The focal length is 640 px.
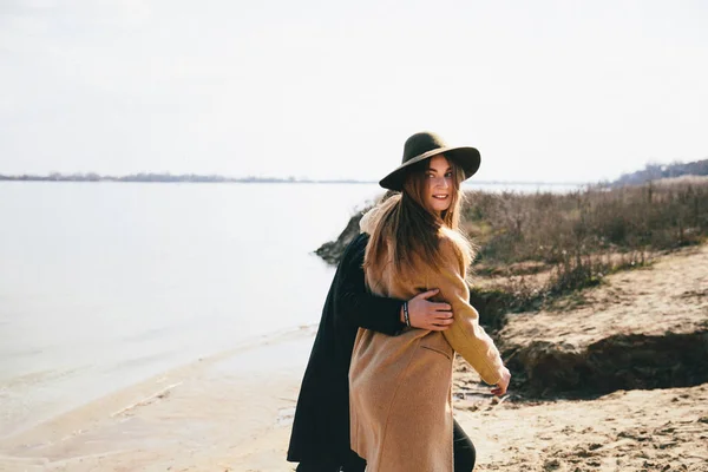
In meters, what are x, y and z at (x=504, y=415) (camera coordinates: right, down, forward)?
(1.50, 1.79, 6.33)

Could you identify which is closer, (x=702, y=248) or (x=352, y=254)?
(x=352, y=254)

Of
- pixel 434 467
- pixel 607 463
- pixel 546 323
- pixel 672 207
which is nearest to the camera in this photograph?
pixel 434 467

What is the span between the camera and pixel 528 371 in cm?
754

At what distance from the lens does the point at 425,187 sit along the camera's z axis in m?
2.60

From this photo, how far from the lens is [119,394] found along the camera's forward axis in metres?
9.46

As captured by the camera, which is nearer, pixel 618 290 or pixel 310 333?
pixel 618 290

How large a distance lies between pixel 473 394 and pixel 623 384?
1.70m

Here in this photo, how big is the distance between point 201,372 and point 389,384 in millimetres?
8834

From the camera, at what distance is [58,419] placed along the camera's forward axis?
27.4 ft

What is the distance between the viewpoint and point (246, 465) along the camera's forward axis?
5.89 m

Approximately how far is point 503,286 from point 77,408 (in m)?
6.63

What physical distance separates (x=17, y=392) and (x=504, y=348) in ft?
23.3

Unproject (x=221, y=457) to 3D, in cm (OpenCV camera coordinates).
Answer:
(-135, 226, 648)

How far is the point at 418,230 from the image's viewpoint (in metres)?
2.47

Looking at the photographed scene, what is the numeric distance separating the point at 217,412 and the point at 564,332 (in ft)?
15.2

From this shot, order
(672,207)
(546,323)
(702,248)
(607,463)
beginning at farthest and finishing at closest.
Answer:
(672,207) > (702,248) > (546,323) > (607,463)

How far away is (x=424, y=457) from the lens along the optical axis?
246 centimetres

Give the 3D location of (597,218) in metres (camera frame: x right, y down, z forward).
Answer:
(5.07, -0.36, 13.23)

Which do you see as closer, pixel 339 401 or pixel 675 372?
pixel 339 401

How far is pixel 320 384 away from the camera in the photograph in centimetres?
290

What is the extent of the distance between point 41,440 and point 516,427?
558 cm

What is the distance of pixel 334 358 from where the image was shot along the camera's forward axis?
2.90 m
